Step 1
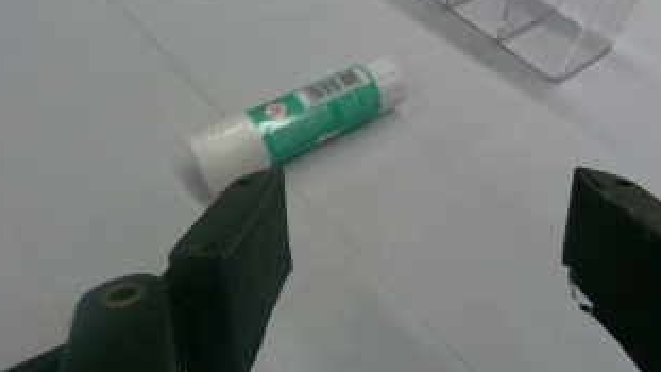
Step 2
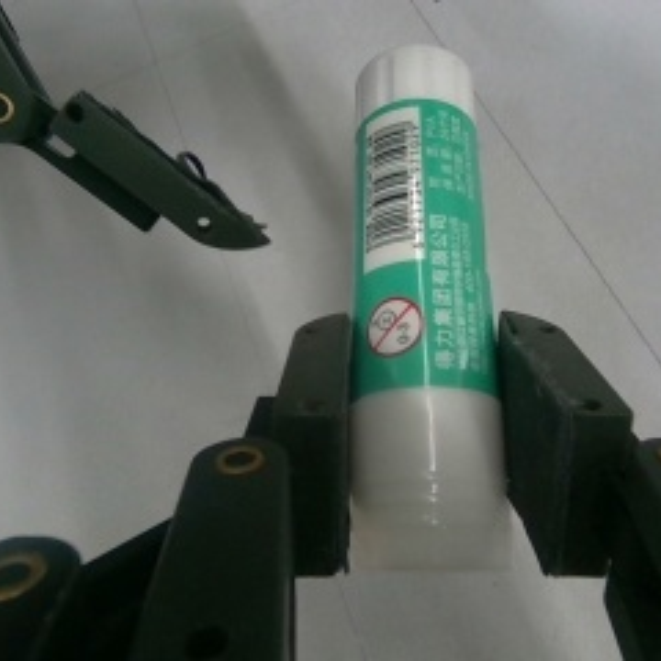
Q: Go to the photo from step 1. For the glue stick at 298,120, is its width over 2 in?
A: no
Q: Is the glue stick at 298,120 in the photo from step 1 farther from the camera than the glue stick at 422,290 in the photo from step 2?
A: yes
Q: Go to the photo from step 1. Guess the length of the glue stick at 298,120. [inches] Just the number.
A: 3.9
